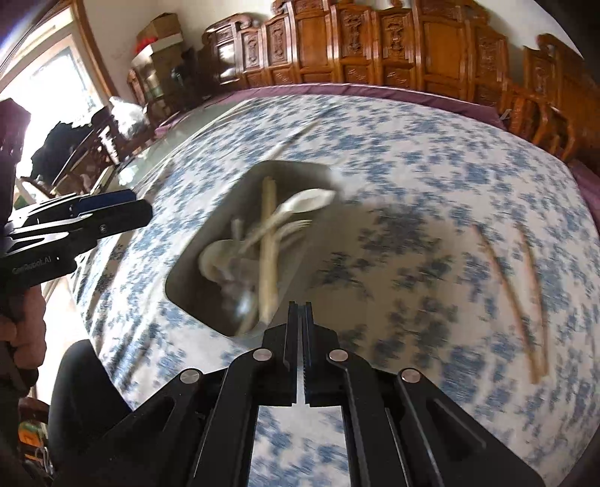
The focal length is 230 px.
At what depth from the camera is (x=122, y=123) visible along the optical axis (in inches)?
47.74

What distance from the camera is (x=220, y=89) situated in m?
1.395

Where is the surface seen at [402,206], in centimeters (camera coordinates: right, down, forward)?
(13.0, -5.9, 26.6)

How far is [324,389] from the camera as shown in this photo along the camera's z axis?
68mm

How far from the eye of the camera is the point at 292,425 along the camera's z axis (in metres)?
0.154

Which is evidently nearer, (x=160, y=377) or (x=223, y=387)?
(x=223, y=387)

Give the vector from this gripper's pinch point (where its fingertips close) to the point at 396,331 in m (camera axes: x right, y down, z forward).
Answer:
(0.086, 0.034, 0.056)

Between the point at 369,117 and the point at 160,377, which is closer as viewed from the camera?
the point at 160,377

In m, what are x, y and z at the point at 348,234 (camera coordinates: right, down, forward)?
(0.057, -0.021, 0.257)

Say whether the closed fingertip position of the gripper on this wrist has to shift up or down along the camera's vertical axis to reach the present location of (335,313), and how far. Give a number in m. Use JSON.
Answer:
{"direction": "down", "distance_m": 0.020}

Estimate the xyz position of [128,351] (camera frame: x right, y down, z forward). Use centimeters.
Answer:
(-21.9, 12.7, 21.7)

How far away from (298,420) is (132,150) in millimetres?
1954

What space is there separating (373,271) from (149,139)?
1.948 m

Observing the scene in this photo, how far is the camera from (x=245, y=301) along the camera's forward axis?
21.1 cm

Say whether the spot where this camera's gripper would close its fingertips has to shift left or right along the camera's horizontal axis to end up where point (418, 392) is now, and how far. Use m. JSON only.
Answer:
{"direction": "right", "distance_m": 0.037}

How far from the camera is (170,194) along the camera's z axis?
397 millimetres

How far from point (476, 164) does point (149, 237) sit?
1.898 feet

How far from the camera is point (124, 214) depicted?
0.112 metres

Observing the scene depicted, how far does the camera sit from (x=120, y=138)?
46.91 inches

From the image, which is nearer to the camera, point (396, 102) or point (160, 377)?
point (160, 377)

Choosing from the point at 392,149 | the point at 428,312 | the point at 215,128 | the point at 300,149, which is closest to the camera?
the point at 428,312

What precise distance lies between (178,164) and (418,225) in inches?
20.56

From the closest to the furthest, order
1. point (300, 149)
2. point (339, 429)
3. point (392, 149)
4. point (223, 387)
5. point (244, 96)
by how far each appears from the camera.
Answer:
point (223, 387) → point (339, 429) → point (392, 149) → point (300, 149) → point (244, 96)

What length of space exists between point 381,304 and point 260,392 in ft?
0.534

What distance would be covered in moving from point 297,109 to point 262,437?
2.147ft

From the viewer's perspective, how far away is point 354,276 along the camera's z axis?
22.5 centimetres

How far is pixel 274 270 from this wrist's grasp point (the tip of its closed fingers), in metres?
0.100
